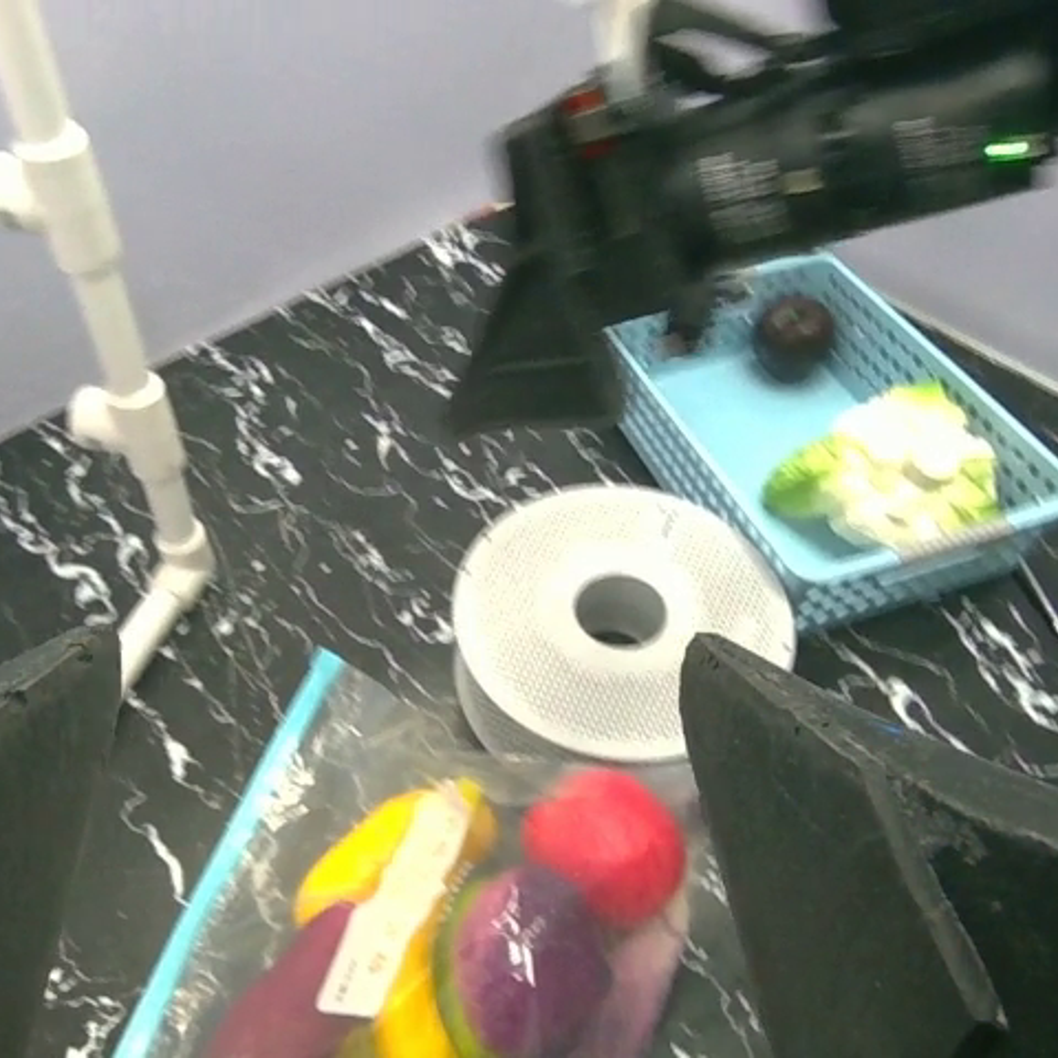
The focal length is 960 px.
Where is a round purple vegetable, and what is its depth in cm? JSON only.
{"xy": [521, 968], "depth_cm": 38.7}
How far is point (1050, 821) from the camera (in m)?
0.07
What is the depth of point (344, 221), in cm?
88.6
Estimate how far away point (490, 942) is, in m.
0.40
